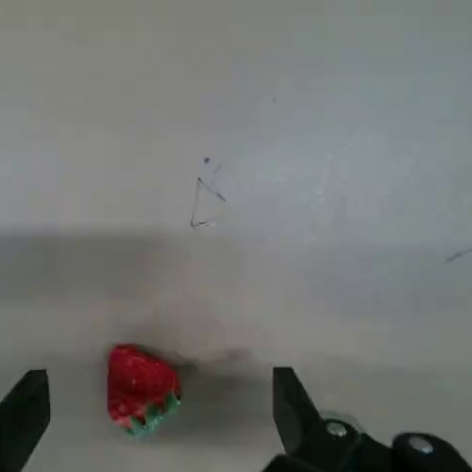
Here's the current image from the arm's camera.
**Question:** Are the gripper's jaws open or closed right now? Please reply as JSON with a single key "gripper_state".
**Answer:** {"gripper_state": "open"}

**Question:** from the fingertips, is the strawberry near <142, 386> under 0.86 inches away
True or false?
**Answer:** true

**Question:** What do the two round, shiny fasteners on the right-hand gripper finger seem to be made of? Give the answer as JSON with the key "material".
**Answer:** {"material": "metal"}

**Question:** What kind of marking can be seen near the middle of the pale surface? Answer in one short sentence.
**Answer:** There are a few thin, dark scribbled pen-like lines with a small dot above them.

